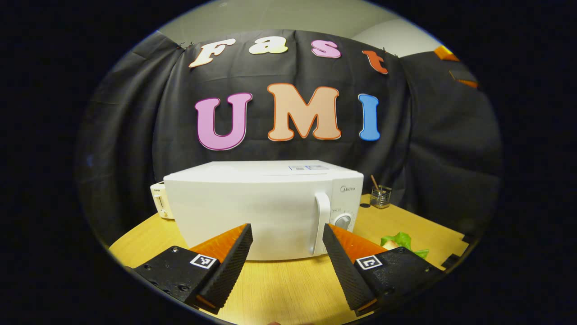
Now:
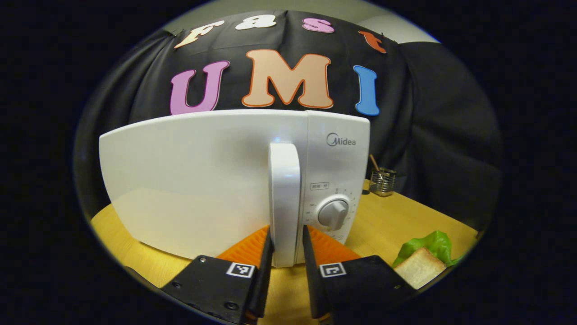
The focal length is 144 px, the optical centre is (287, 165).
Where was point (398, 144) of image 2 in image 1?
[397, 161]
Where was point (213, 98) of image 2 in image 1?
[241, 131]
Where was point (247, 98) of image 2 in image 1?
[272, 133]
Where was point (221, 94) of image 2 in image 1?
[248, 127]
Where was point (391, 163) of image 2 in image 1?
[391, 178]
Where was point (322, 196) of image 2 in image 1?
[337, 214]
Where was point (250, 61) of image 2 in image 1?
[271, 96]
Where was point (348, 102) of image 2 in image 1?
[353, 130]
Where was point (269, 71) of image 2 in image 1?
[288, 107]
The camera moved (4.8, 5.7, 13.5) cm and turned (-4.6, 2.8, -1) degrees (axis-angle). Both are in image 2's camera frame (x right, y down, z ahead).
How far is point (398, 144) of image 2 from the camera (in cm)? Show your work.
In image 1: (397, 161)
Lens distortion: too large to triangulate
Depth by eye ≈ 59.8 cm
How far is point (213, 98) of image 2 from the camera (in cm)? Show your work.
In image 1: (241, 131)
Lens distortion: too large to triangulate
Depth by eye ≈ 43.5 cm
